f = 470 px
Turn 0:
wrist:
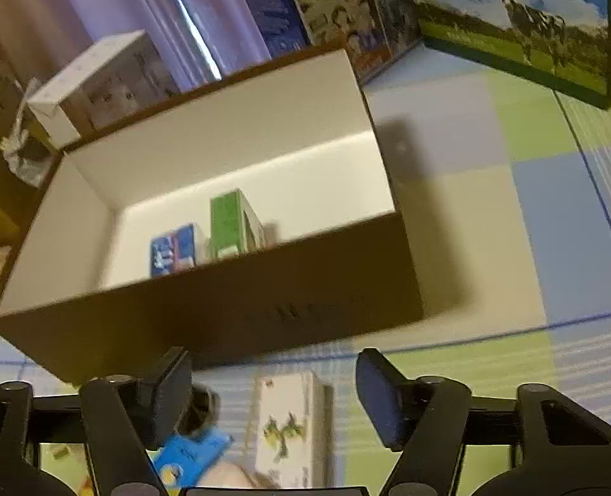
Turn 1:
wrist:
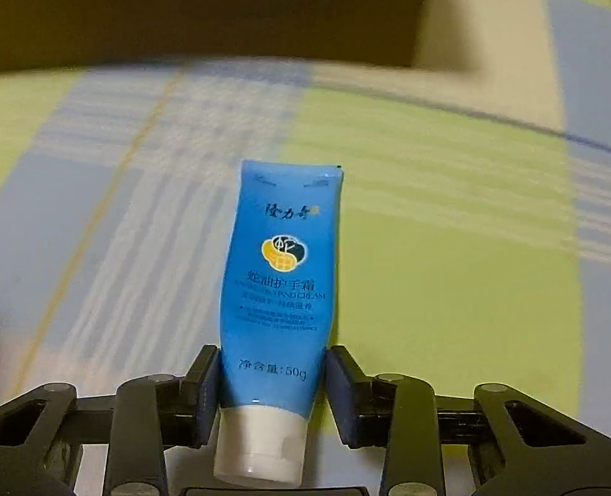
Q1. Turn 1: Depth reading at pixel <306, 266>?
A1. 16.4 centimeters

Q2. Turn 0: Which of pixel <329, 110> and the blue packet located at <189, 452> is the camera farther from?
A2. pixel <329, 110>

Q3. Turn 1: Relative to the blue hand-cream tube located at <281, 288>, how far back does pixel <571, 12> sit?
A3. 13.9 centimeters

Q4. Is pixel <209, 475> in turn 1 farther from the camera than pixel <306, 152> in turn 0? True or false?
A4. false

